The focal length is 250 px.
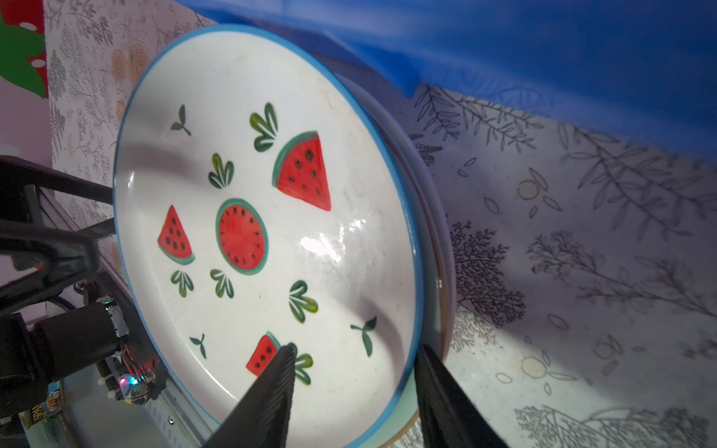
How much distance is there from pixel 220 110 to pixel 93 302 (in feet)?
1.20

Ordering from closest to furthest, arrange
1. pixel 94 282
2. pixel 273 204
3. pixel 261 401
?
pixel 261 401
pixel 273 204
pixel 94 282

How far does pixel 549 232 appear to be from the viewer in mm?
101

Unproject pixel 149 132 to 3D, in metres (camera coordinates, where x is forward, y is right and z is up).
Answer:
(0.145, -0.118, 0.046)

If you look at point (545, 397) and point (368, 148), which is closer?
point (368, 148)

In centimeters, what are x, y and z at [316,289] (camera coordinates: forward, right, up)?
(12.3, -1.9, -3.3)

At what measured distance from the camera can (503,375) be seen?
11.6cm

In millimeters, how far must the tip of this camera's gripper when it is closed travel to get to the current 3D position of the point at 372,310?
20

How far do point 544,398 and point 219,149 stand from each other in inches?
7.56

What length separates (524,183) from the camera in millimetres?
103

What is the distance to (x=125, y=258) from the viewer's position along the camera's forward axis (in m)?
0.17

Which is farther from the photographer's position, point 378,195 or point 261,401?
point 378,195

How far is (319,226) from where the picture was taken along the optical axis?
11.7 centimetres

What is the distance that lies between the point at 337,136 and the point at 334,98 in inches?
0.50

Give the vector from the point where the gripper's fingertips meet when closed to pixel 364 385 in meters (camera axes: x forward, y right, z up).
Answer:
(0.016, 0.005, -0.018)

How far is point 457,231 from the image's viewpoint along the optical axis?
0.12m

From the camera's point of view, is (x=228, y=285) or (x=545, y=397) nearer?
(x=545, y=397)

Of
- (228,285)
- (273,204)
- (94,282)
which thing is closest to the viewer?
(273,204)

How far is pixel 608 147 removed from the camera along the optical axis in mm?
90

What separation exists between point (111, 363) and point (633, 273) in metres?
0.47

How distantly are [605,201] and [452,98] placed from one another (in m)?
0.07

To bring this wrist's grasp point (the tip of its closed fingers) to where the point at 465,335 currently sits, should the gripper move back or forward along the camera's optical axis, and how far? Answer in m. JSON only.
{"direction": "forward", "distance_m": 0.028}

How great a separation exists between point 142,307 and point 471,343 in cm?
20.5

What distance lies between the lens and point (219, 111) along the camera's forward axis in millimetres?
127

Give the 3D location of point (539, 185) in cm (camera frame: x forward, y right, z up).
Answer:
(10.1, 7.4, 1.2)

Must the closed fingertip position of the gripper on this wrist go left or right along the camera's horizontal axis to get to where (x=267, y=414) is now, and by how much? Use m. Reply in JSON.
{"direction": "left", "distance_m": 0.023}

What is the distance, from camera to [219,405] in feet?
0.51
